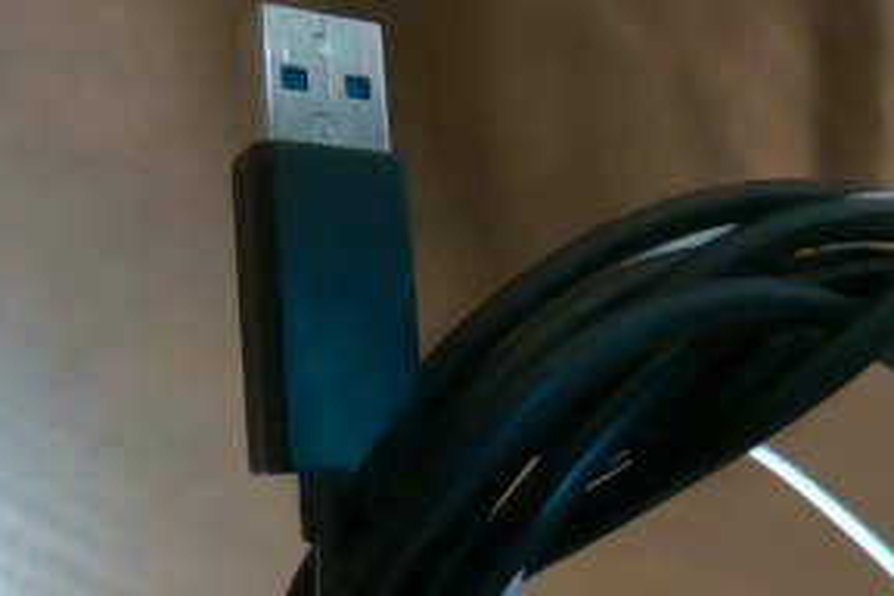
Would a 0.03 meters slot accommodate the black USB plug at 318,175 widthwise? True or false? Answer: True.
